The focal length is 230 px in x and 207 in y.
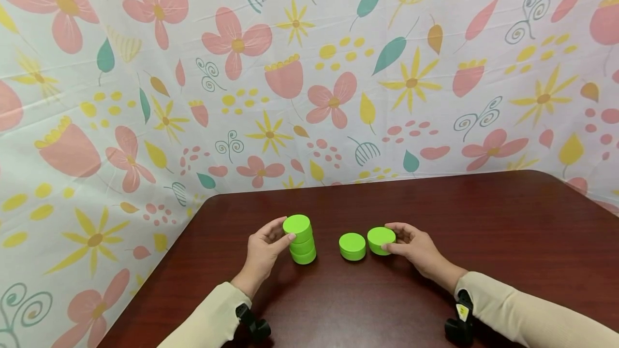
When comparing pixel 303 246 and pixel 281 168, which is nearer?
pixel 303 246

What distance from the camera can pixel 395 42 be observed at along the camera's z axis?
1.515ft

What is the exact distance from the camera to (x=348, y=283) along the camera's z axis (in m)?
0.434

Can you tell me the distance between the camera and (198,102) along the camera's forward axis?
1.974 feet

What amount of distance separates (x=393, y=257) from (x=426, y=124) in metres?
0.358

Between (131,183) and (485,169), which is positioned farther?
(485,169)

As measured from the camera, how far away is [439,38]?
0.440 meters

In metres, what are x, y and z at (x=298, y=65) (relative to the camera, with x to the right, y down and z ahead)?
(-0.005, -0.265, 0.504)

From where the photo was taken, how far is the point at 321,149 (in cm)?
65.0

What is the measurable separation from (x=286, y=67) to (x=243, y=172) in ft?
1.215

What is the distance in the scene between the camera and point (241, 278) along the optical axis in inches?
15.06

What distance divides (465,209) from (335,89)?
44.9 centimetres

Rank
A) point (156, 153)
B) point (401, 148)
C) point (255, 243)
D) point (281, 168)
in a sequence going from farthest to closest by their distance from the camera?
point (281, 168) > point (401, 148) > point (156, 153) > point (255, 243)

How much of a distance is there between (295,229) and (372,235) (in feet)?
0.522

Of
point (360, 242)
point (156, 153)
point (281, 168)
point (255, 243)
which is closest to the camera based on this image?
point (255, 243)

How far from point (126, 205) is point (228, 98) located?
1.122ft

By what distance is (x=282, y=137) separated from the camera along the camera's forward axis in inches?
24.44

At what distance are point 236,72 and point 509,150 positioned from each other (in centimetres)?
71.3

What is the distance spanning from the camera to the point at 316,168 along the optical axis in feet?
2.281

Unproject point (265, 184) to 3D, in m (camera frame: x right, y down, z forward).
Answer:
(-0.117, 0.038, 0.760)

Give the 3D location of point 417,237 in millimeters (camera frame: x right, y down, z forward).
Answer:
(212, 127, 416)

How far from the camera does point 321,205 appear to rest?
684 millimetres

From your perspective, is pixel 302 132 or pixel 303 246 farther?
pixel 302 132
